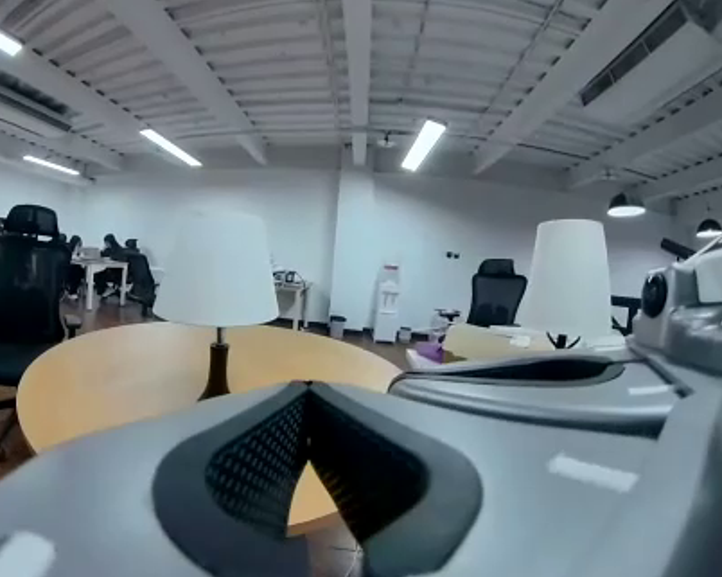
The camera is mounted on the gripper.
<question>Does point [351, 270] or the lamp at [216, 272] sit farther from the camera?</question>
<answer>point [351, 270]</answer>
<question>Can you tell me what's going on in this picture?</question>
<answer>It's a wide-angle view of an office with white walls, showing a wooden table, lamps with white shades, black office chairs and a few people at a desk in the background, with grey robot parts in the foreground.</answer>
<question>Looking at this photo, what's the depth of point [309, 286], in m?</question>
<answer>about 4.06m</answer>
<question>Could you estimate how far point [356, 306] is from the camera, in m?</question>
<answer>about 4.21m</answer>
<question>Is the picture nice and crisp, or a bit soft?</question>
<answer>A bit soft, with wide-angle distortion.</answer>
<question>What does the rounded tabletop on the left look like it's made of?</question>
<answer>It looks like light-coloured wood or a wood-effect board.</answer>
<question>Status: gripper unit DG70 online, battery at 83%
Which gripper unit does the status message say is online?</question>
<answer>DG70</answer>
